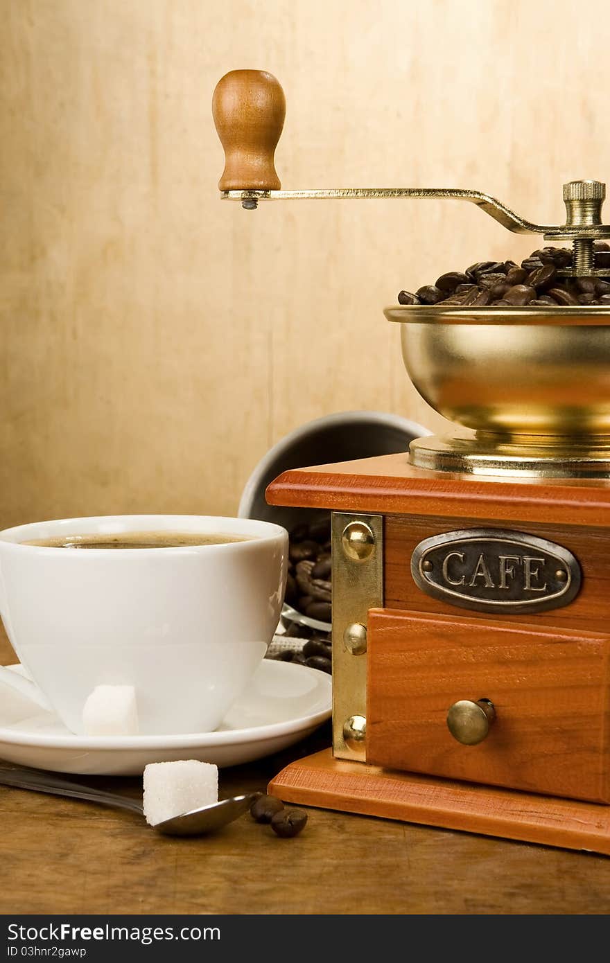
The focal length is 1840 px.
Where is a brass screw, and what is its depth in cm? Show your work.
Location: (583, 217)
Opposite edges: (581, 276), (584, 180)
Size in the image = √((584 - 581)² + (276 - 180)²) = 96 px
True size ≈ 2.9 cm
Distance from the camera = focal length · true size / size in the image = 1840 · 2.9 / 96 = 55.6 cm
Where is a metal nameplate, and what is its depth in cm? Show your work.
Location: (495, 571)
Opposite edges: (410, 562), (580, 579)
Size in the image = √((580 - 410)² + (579 - 562)²) = 171 px
True size ≈ 4.9 cm
Distance from the camera = focal length · true size / size in the image = 1840 · 4.9 / 171 = 52.7 cm
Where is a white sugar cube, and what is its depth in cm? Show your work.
Location: (177, 789)
Opposite edges: (143, 801), (217, 773)
Size in the image = √((217 - 143)² + (801 - 773)²) = 79 px
True size ≈ 2.2 cm
Distance from the camera = focal length · true size / size in the image = 1840 · 2.2 / 79 = 51.2 cm
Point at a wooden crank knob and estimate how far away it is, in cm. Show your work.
Location: (249, 128)
Opposite edges: (247, 71), (249, 190)
Size in the image = √((249 - 247)² + (190 - 71)²) = 119 px
True size ≈ 3.7 cm
Distance from the camera = focal length · true size / size in the image = 1840 · 3.7 / 119 = 57.2 cm
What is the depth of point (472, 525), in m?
0.537
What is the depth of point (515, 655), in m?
0.529
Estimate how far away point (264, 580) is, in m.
0.578
